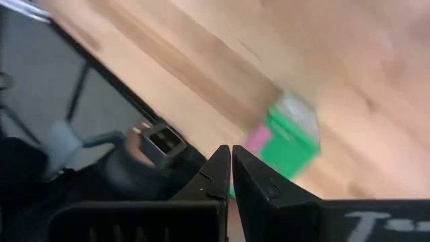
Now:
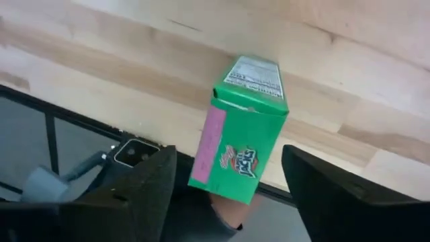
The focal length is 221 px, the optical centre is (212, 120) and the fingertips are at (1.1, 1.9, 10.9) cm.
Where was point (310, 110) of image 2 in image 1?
[332, 163]
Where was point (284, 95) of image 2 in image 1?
[319, 142]
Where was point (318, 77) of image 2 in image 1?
[351, 138]
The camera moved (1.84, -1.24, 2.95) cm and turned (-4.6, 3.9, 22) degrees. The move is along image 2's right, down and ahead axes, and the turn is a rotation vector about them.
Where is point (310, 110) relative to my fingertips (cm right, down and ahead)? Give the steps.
Match in image 1: (332, 163)
Lens distortion: small
With the camera's turn undone = (332, 163) rotated by (4.6, -3.9, -22) degrees = (317, 101)
Disparity in y = 101 − 110 = -9 px, too small to triangulate
Estimated depth ≈ 22.9 cm
Right of the camera = (x − centre x) × depth / focal length = (310 − 212) × 22.9 / 221 = 10.2 cm
Down from the camera = (y − centre y) × depth / focal length = (110 − 120) × 22.9 / 221 = -1.0 cm
Offset = (right, down, depth) − fingertips = (10.2, -1.0, 22.9) − (1.1, 1.9, 10.9) = (9.1, -2.9, 12.0) cm
Would the fingertips close on that exact spot? no
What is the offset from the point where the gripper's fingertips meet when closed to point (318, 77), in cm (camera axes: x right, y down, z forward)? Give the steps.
Match in image 1: (351, 138)
Lens distortion: small
With the camera's turn undone = (351, 138) rotated by (4.6, -3.9, -22) degrees = (325, 72)
Disparity in x = 325 − 318 = 7 px, too small to triangulate
Estimated depth ≈ 21.3 cm
Right of the camera = (x − centre x) × depth / focal length = (318 − 212) × 21.3 / 221 = 10.2 cm
Down from the camera = (y − centre y) × depth / focal length = (77 − 120) × 21.3 / 221 = -4.1 cm
Offset = (right, down, depth) − fingertips = (10.2, -4.1, 21.3) − (1.1, 1.9, 10.9) = (9.1, -6.0, 10.4) cm
Would the fingertips close on that exact spot? no
